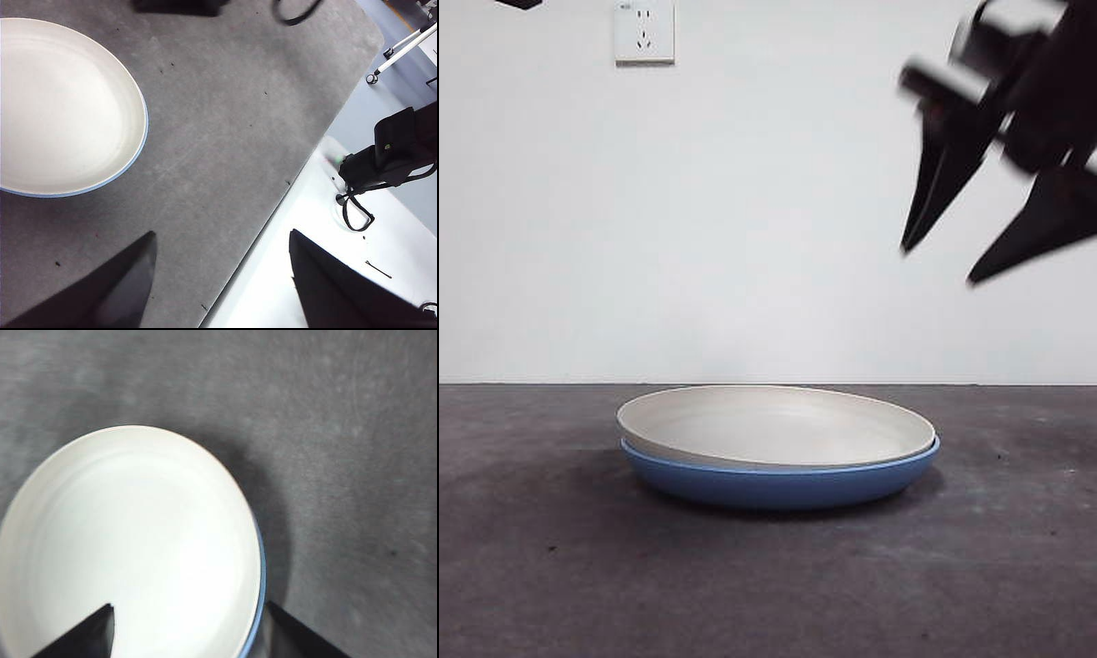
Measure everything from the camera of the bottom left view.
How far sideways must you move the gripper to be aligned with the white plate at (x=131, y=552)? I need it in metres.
My estimate is 0.042 metres left.
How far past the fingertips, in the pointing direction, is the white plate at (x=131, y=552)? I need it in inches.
I'd say 5.9 inches.
